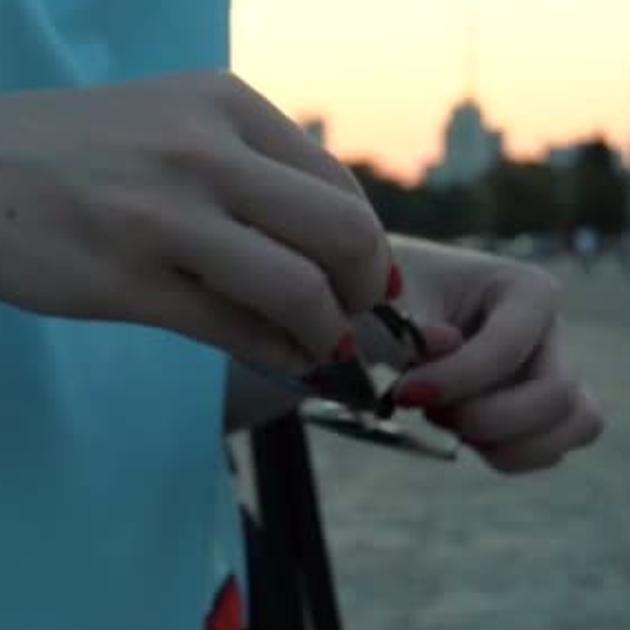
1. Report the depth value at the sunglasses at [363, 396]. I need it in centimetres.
Depth: 74.6 cm.
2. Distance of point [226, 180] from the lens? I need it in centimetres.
Point [226, 180] sits about 60.9 cm away.
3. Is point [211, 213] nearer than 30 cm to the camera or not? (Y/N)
N
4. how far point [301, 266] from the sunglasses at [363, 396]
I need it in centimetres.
13.8 cm
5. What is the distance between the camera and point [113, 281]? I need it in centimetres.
Looks like 61.4 cm.
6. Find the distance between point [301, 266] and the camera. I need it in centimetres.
About 61.6 cm from the camera.
